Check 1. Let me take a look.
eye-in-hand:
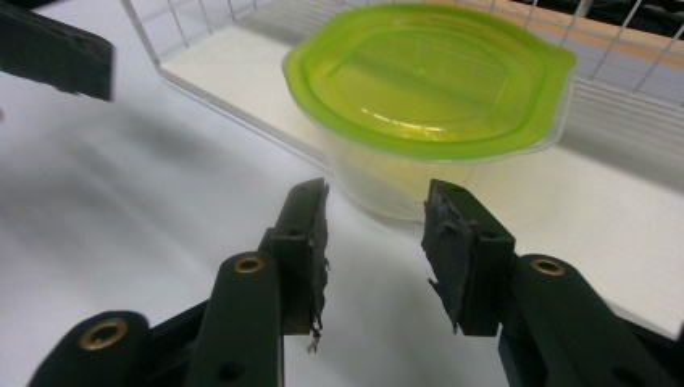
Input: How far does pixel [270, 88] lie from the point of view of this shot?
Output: Its depth is about 236 mm.
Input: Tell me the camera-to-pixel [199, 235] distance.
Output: About 182 mm.
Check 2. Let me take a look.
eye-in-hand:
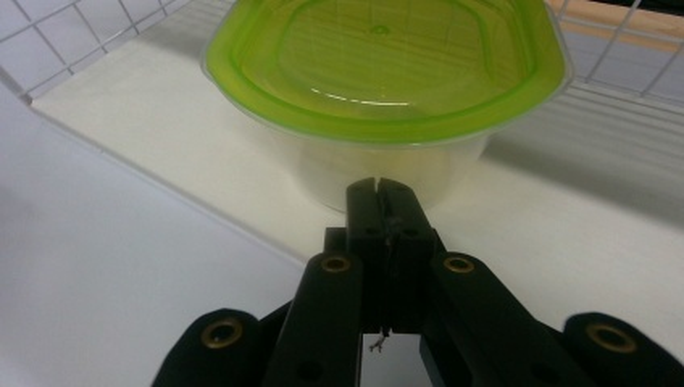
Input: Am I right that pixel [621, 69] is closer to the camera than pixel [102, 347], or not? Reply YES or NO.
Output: NO
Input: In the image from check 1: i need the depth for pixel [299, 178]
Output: 206 mm from the camera.
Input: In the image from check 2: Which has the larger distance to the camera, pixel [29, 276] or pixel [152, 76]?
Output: It would be pixel [152, 76].
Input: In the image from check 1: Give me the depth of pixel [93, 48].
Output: It's 134 mm away.
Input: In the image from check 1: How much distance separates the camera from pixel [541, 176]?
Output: Around 181 mm.
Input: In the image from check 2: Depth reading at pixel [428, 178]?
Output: Close to 143 mm.
